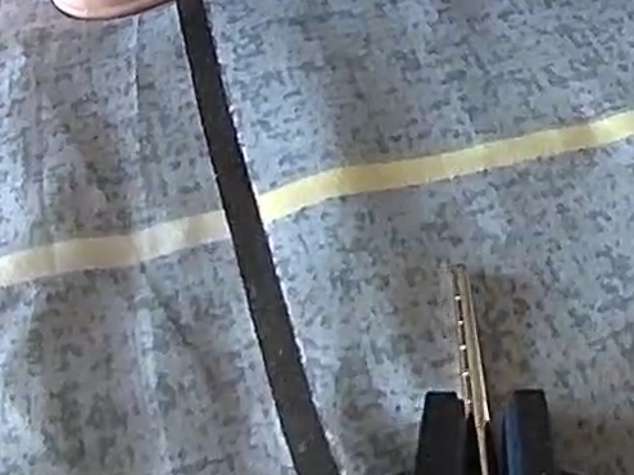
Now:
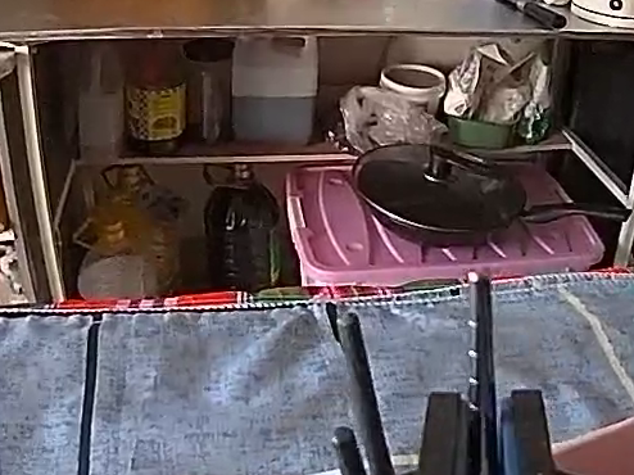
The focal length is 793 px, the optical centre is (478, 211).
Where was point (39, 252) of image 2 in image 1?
out of view
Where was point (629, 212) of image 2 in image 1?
out of view
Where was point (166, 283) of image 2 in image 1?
out of view
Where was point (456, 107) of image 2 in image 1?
out of view
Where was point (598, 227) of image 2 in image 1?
out of view
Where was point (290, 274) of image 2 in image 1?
out of view
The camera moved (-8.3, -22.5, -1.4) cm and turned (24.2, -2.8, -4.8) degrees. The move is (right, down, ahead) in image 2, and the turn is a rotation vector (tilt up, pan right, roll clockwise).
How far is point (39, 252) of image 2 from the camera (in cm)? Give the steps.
Same point in image 1: out of view, so can't triangulate
Depth by eye ≈ 107.3 cm
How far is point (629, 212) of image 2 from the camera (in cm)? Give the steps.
Same point in image 1: out of view, so can't triangulate
Depth by eye ≈ 139.8 cm
